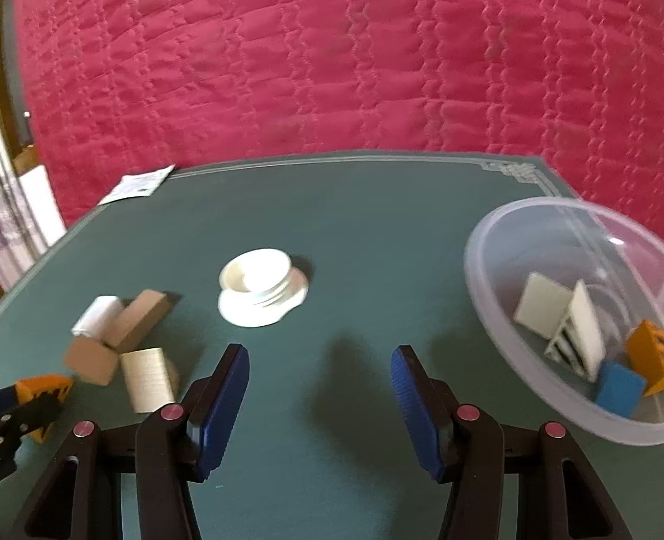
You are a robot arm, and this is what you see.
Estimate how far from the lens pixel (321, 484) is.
Roughly 12.2 centimetres.
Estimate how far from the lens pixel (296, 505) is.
Roughly 11.4 centimetres.
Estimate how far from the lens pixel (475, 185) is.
Roughly 33.5 centimetres.
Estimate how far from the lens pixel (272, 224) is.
Roughly 31.3 centimetres.
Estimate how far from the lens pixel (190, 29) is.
Roughly 37.6 centimetres.
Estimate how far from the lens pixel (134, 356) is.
Roughly 15.9 centimetres.
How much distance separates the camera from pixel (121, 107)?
Close to 47.2 centimetres.
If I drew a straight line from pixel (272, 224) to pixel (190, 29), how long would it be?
About 40.5 centimetres, straight-line.
